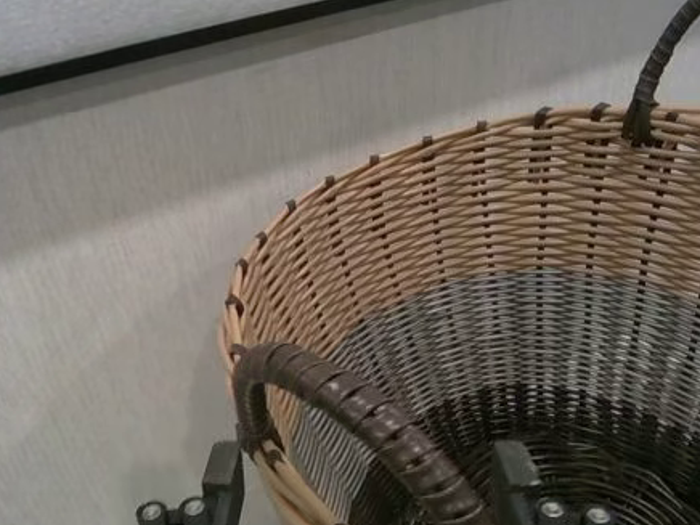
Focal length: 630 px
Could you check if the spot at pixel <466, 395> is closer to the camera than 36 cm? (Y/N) N
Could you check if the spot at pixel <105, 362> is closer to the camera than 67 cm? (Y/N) Y
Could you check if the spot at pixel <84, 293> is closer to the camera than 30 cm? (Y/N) N
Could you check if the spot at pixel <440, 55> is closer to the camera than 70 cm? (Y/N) Y
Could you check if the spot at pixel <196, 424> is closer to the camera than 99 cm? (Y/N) Y
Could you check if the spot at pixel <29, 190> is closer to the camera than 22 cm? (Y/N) N
